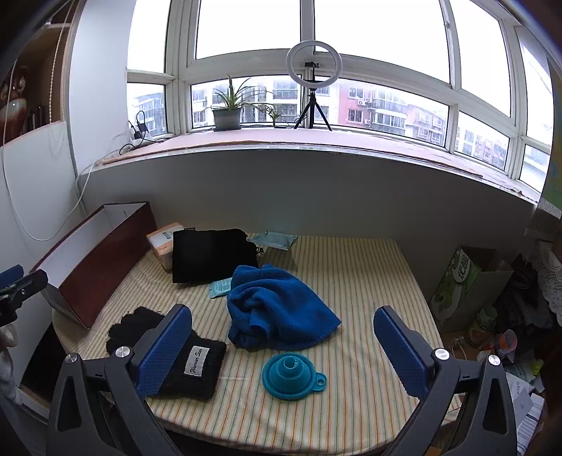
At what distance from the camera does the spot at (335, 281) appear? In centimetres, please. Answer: Around 35.7 cm
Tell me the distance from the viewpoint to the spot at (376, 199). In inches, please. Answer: Around 16.2 in
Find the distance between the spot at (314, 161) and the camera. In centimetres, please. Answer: Around 38.6 cm
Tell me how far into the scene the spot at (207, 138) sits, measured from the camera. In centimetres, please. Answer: Around 58.5 cm
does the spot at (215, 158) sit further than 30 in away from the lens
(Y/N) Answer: N
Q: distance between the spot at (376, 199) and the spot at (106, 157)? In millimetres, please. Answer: Around 834 mm
